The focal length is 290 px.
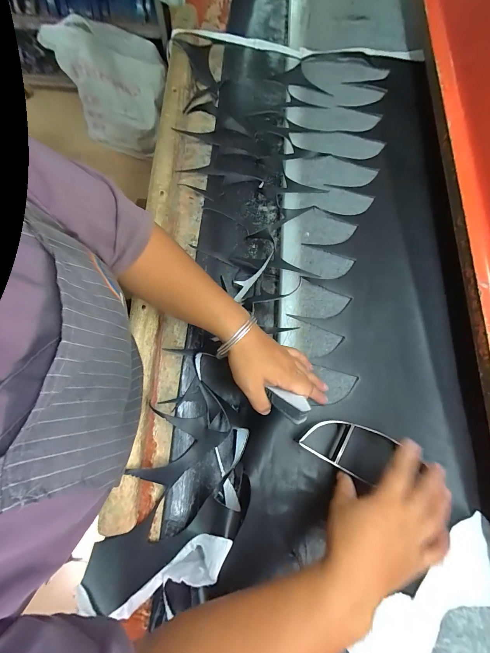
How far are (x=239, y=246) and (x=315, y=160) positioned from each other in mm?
215

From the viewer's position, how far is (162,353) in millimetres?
443

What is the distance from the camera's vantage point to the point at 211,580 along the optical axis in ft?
1.037

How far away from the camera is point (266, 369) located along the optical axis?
343 mm

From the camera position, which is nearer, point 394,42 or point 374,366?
point 374,366

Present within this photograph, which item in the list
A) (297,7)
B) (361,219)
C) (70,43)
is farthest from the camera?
(70,43)

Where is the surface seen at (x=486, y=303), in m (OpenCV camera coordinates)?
(0.326, -0.032, 0.388)

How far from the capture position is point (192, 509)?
39.2 cm

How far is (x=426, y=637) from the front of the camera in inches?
13.44

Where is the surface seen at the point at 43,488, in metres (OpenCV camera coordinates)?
(-0.132, 0.107, 0.189)

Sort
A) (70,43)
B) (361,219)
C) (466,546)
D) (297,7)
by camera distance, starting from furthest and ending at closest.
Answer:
(70,43)
(297,7)
(361,219)
(466,546)

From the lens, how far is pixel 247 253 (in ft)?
1.668

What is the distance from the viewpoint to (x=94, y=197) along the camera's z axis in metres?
0.291

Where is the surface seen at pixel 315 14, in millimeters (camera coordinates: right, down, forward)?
(146, -651, 601)

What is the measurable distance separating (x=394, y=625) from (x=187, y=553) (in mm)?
261

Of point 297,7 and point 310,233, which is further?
point 297,7

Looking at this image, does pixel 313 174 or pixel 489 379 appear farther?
pixel 313 174

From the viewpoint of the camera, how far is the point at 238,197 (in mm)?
537

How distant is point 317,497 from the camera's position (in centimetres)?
38.2

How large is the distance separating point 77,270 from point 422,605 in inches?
20.91

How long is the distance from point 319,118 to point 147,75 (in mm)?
1137

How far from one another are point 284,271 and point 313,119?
1.070 feet

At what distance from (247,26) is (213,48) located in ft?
0.816
